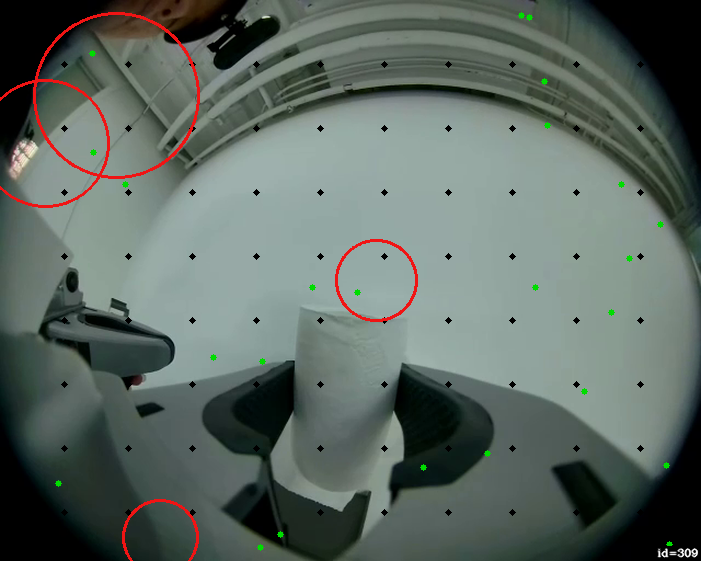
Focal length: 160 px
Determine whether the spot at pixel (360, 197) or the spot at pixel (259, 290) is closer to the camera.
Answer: the spot at pixel (259, 290)
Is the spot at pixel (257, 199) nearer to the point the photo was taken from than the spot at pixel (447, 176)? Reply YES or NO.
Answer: NO
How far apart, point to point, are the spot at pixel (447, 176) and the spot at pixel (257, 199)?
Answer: 38.4 centimeters
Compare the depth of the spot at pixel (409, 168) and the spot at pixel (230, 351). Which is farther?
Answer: the spot at pixel (409, 168)
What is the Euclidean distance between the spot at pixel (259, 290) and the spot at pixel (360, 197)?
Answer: 21.5 centimeters
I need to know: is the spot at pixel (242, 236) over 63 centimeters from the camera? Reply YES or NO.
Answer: NO
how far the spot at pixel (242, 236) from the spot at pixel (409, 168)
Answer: 34.0 centimeters
